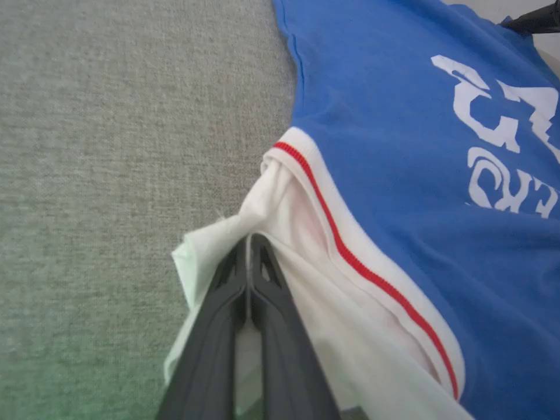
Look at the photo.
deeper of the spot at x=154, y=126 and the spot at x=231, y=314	the spot at x=154, y=126
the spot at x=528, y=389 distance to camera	0.114 m
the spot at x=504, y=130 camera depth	0.193 m
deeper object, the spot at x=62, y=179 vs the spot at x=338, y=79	the spot at x=338, y=79
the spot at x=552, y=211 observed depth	0.173 m
